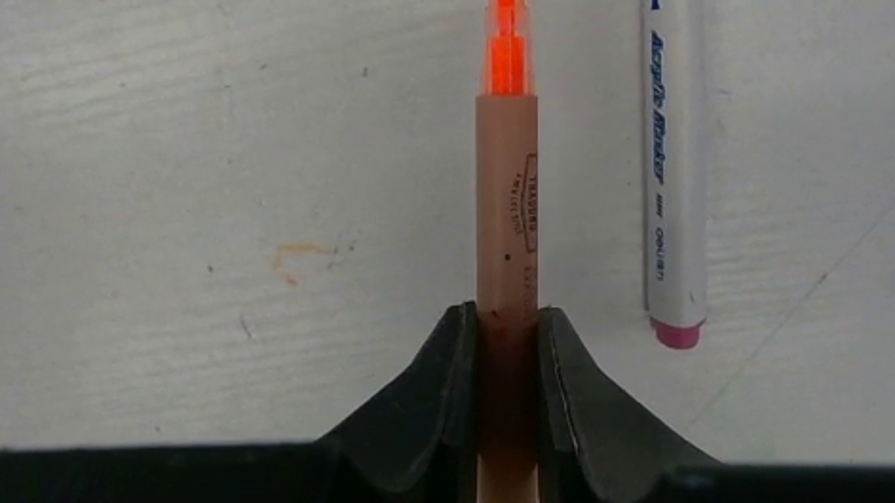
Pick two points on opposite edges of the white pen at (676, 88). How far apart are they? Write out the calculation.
Real size ≈ 1.2 cm
Endpoints: (645, 89), (702, 88)
Apparent size = √((702 − 645)² + (89 − 88)²) = 57 px
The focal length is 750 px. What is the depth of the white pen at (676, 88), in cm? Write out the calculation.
Depth = focal length × real size ÷ apparent size = 750 × 1.2 ÷ 57 = 15.8 cm
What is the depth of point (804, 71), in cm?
16.7
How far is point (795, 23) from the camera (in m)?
0.17
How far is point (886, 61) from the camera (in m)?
0.17
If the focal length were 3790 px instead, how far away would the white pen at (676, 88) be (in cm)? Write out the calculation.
Depth = focal length × real size ÷ apparent size = 3790 × 1.2 ÷ 57 = 79.8 cm
